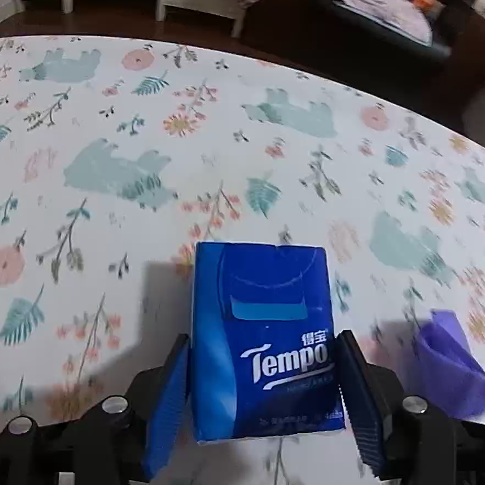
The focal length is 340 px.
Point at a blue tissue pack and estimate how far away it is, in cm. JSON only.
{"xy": [262, 323], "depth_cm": 11.4}
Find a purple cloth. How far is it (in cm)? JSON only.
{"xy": [445, 373], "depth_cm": 12.9}
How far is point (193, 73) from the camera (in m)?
0.211
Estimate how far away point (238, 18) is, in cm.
109.2
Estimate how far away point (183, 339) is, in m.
0.112
